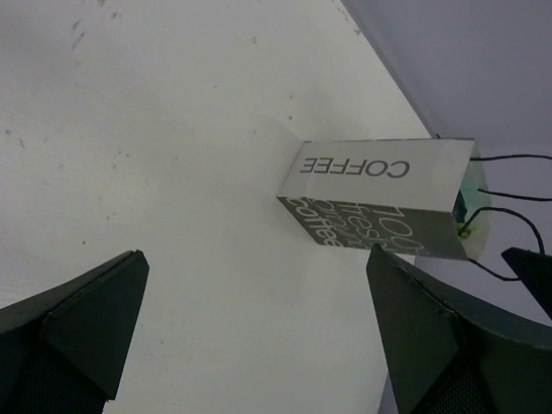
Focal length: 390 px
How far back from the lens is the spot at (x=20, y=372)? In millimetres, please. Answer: 75 millimetres or so.
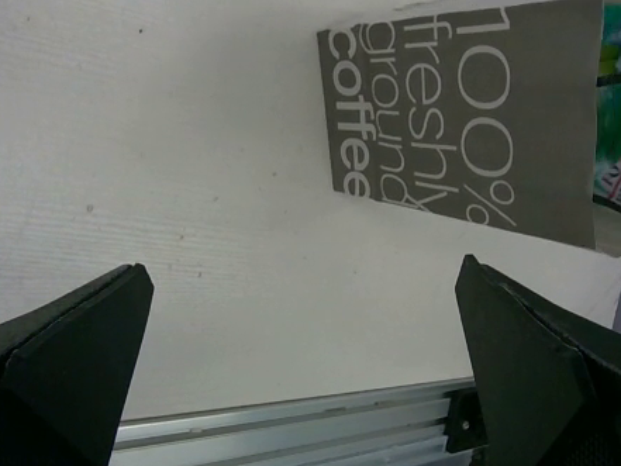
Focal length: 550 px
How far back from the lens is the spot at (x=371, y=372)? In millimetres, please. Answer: 525 millimetres or so.
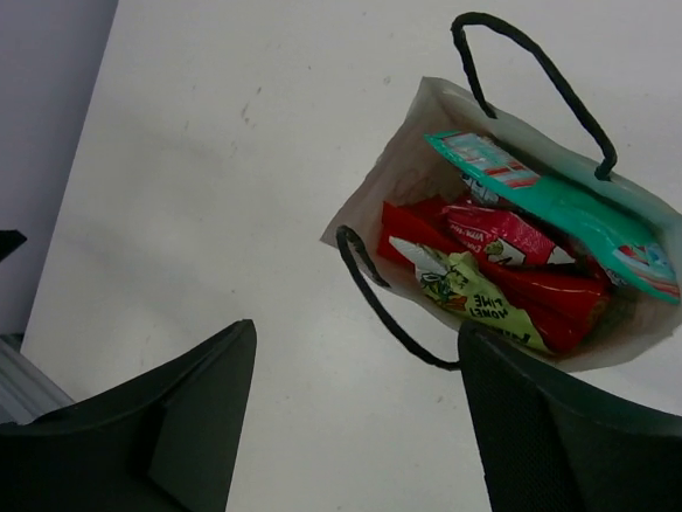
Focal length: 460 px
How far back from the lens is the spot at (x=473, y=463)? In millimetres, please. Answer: 404 millimetres or so.
